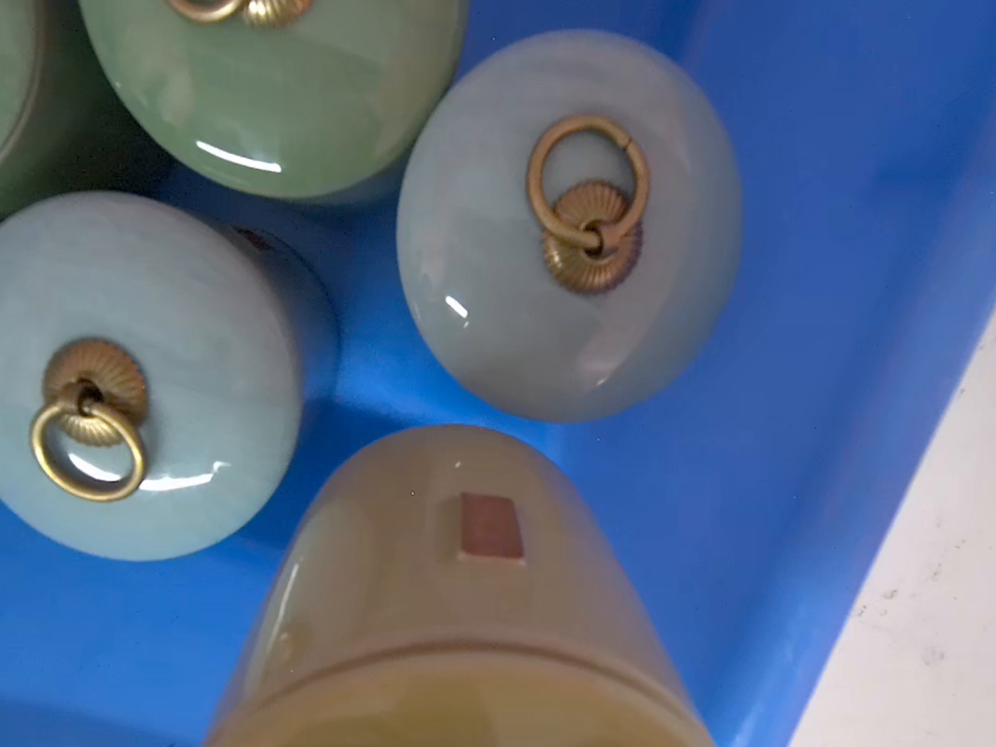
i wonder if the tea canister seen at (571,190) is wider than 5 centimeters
Yep.
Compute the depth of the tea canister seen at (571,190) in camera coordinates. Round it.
The tea canister seen at (571,190) has a depth from the camera of 5 inches.
